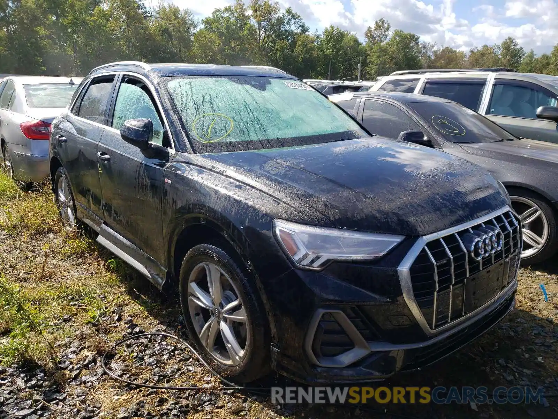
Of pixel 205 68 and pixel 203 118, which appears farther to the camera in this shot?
pixel 205 68

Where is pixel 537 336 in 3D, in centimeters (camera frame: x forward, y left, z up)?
(297, -182, -89)

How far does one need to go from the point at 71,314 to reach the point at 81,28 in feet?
175

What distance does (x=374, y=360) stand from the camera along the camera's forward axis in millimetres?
1904

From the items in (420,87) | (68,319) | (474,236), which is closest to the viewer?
(474,236)

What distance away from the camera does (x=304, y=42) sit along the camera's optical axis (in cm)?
7438

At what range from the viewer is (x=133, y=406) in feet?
7.63

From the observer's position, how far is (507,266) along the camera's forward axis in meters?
2.32

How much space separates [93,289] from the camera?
3.62m

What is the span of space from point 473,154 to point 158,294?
3.36 metres

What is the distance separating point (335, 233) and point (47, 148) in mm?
5257

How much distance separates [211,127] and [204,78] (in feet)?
1.95

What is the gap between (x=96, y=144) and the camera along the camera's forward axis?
11.8 ft

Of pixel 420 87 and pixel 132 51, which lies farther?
pixel 132 51

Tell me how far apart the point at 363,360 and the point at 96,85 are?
3.62 metres

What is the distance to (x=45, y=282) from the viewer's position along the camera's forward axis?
3.77 metres

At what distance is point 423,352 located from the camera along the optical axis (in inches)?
77.1

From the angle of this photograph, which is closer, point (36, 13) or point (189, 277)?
point (189, 277)

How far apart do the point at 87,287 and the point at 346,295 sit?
2.66 m

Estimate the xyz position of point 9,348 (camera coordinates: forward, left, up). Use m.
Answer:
(2.75, 1.75, -0.90)

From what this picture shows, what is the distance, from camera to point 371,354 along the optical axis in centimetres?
191

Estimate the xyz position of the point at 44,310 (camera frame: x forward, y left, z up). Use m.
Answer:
(3.32, 1.85, -0.79)

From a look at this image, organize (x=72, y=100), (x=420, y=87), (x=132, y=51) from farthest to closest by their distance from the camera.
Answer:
(x=132, y=51) > (x=420, y=87) > (x=72, y=100)
